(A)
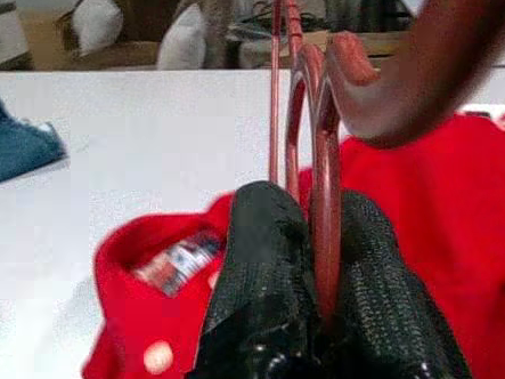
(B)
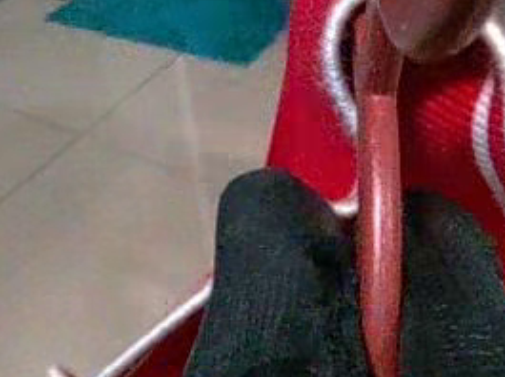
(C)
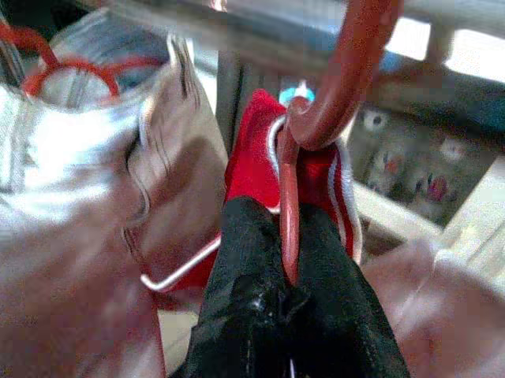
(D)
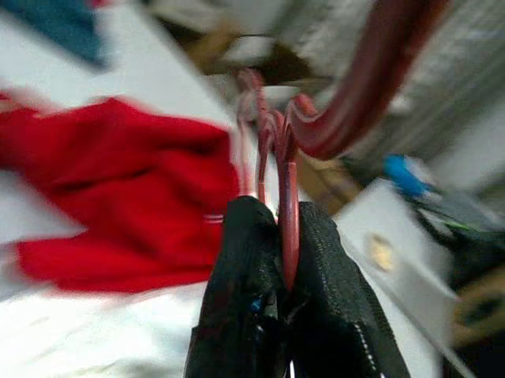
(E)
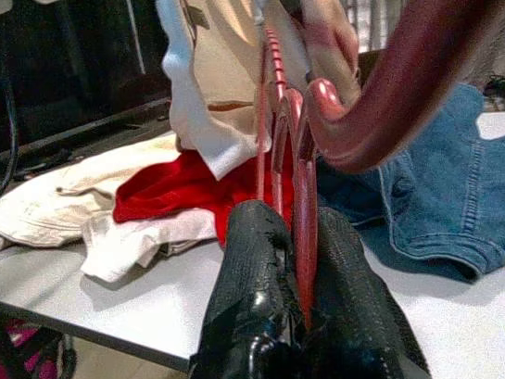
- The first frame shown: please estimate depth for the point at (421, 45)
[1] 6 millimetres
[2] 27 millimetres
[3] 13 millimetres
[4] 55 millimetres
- 4
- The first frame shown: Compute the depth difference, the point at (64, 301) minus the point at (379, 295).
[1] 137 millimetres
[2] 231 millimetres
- 2
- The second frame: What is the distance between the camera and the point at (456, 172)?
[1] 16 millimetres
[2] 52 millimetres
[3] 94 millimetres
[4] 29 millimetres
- 3
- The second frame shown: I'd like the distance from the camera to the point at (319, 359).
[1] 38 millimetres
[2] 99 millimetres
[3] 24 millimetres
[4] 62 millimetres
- 4
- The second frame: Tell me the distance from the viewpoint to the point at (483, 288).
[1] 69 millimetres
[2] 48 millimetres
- 1
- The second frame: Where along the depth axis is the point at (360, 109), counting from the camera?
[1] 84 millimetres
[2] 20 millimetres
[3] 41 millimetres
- 1
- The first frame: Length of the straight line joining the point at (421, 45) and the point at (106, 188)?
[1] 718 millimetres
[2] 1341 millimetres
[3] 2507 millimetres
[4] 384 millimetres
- 4
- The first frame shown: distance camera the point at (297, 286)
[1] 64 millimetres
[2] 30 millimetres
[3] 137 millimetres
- 1
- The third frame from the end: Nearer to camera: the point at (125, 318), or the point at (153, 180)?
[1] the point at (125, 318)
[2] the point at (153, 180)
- 2
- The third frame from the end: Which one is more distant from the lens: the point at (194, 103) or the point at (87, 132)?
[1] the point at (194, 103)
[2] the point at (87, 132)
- 1
